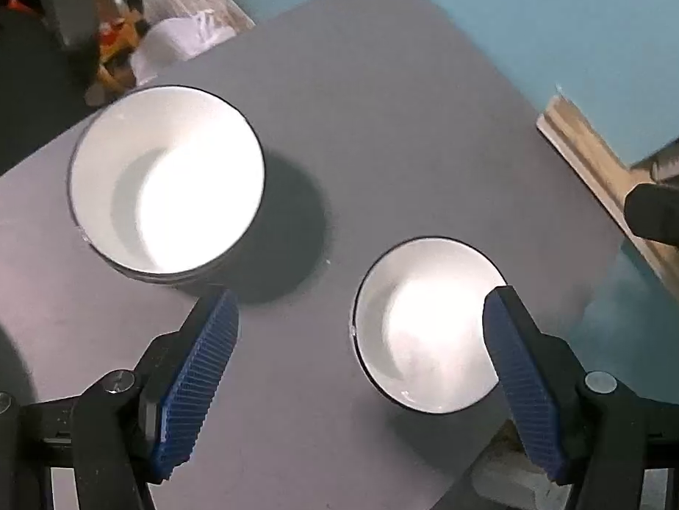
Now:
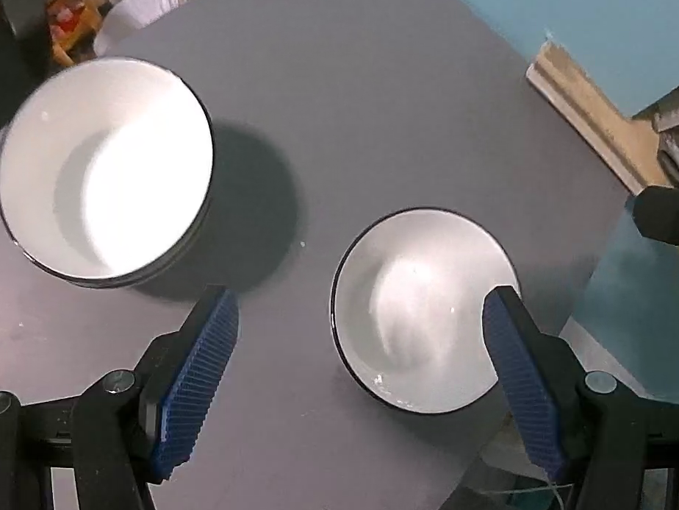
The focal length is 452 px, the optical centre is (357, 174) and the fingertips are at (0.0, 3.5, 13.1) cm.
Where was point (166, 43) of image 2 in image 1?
[215, 73]
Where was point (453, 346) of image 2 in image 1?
[456, 357]
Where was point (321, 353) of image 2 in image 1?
[339, 357]
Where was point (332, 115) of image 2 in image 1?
[362, 150]
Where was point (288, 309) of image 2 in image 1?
[310, 318]
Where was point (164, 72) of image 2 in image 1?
[221, 103]
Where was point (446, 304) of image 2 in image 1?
[452, 322]
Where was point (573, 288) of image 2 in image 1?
[567, 314]
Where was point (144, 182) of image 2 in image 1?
[195, 196]
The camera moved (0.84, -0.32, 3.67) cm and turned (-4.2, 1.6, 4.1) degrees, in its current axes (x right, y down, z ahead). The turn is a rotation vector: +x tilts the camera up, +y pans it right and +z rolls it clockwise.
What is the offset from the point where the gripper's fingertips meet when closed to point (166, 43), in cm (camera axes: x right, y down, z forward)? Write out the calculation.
In image 1: (215, 73)
Lens distortion: too large to triangulate
Depth by eye ≈ 28.0 cm
Right of the camera ≈ -13.1 cm
Down from the camera ≈ -9.0 cm
From the fingertips = (right, down, depth) - fingertips = (-13.1, -9.0, 28.0) - (0.0, 3.5, 13.1) = (-13.1, -12.5, 14.9) cm
Would closing now pinch that exact spot? no
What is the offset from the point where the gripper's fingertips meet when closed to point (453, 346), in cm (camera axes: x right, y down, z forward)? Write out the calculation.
In image 1: (456, 357)
Lens distortion: too large to triangulate
Depth by eye ≈ 23.6 cm
Right of the camera ≈ 5.3 cm
Down from the camera ≈ 9.6 cm
From the fingertips = (right, down, depth) - fingertips = (5.3, 9.6, 23.6) - (0.0, 3.5, 13.1) = (5.3, 6.1, 10.5) cm
Would closing now pinch that exact spot? no
